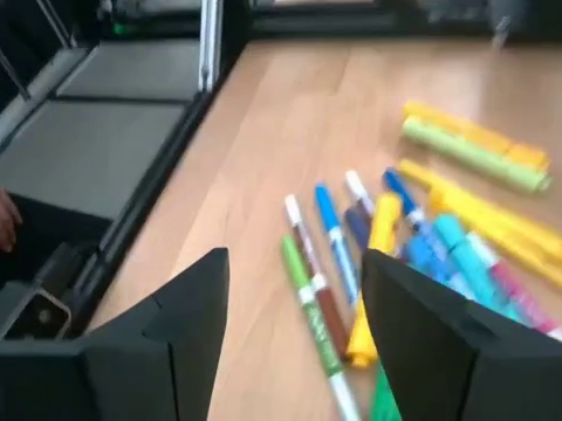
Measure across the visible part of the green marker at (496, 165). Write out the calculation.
True span ≈ 12.2 cm
Edge pixels: (403, 125), (547, 187)
Span in the image = √((547 − 403)² + (187 − 125)²) = 157 px
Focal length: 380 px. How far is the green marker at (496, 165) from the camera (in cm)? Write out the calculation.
Distance from the camera = focal length × true span ÷ span in the image = 380 × 12.2 ÷ 157 = 29.5 cm
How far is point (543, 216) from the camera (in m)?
0.284
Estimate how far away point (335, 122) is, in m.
0.398
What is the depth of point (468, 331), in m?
0.062
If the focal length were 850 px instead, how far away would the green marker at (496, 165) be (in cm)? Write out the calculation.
Distance from the camera = focal length × true span ÷ span in the image = 850 × 12.2 ÷ 157 = 66.1 cm
